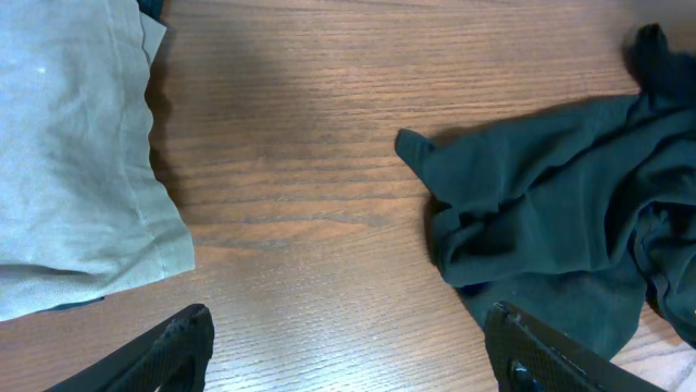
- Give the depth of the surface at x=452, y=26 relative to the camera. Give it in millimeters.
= 335
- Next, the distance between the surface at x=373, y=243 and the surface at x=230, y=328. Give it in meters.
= 0.122
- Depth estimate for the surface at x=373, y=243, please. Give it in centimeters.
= 28.1
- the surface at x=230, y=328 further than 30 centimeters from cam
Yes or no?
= no
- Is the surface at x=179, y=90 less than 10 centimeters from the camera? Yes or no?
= no
